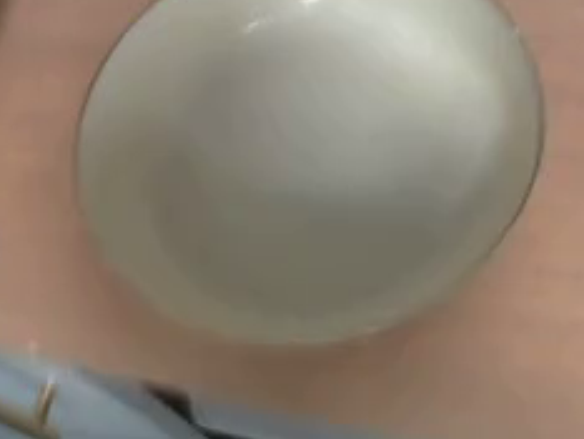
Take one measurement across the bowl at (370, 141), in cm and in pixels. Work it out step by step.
Actual size ~ 15.5 cm
Edges: (78, 141), (540, 141)
Apparent size = 540 - 78 = 462 px
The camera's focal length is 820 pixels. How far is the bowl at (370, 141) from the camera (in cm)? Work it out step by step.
Depth = focal length * actual size / apparent size = 820 * 15.5 / 462 = 27.5 cm
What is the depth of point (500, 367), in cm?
24.5
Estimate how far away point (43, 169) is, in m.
0.31
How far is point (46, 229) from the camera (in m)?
0.30
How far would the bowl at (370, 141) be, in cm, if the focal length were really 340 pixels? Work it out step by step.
Depth = focal length * actual size / apparent size = 340 * 15.5 / 462 = 11.4 cm
